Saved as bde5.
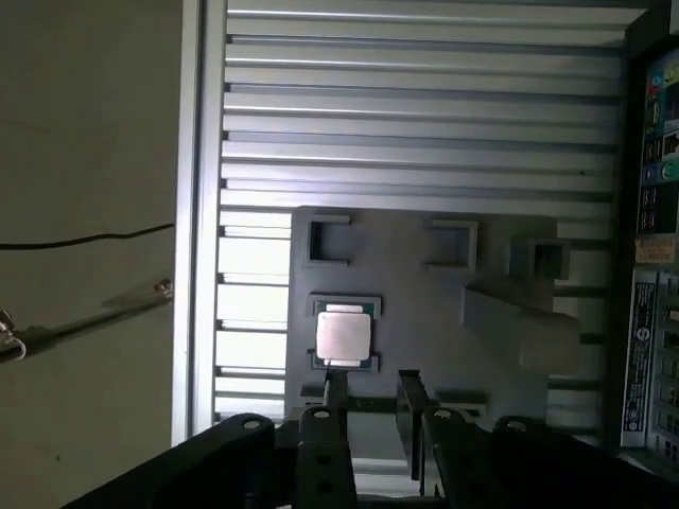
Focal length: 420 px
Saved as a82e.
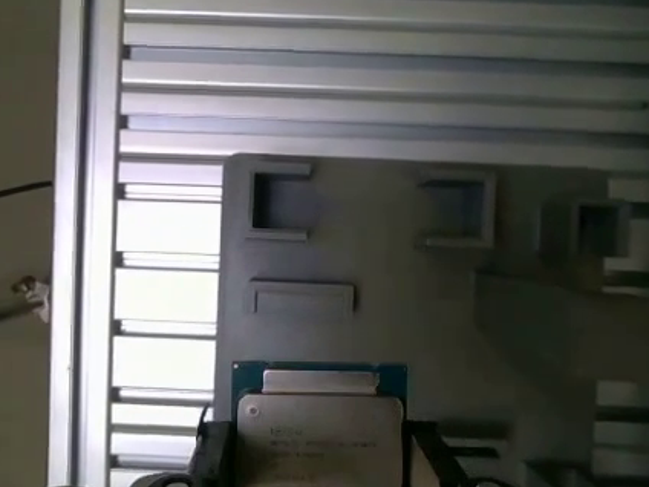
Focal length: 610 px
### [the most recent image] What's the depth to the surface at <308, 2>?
Roughly 34.8 cm.

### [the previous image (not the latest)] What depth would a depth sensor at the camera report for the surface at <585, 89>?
Around 34.2 cm.

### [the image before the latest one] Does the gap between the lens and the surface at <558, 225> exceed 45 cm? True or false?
false

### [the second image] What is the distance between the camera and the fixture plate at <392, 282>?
I'd say 34.6 cm.

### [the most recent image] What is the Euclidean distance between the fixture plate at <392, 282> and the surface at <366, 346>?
Straight line: 3.9 cm.

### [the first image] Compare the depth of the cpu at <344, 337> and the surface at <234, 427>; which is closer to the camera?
Looks like the surface at <234, 427>.

